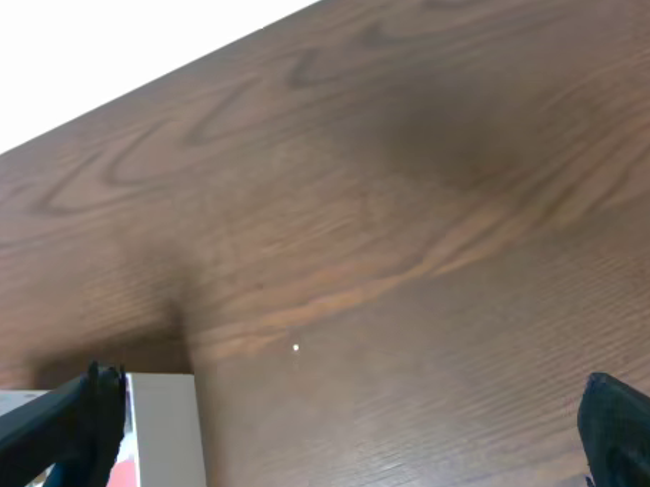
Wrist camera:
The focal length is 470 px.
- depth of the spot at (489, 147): 0.425 m
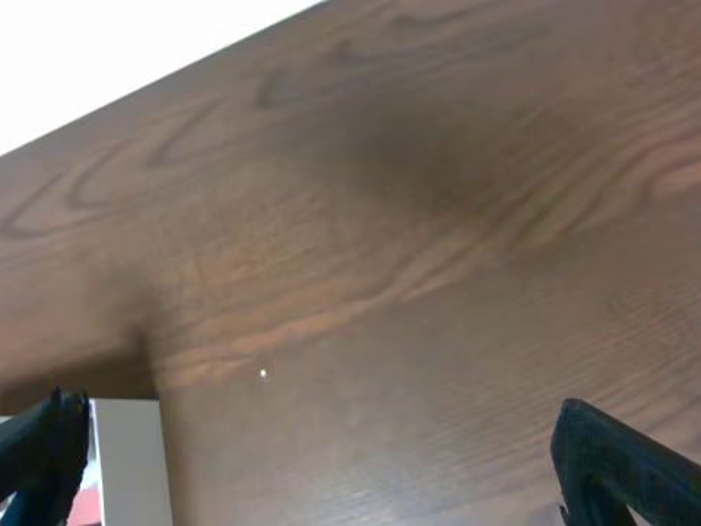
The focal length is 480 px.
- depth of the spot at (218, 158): 0.490 m
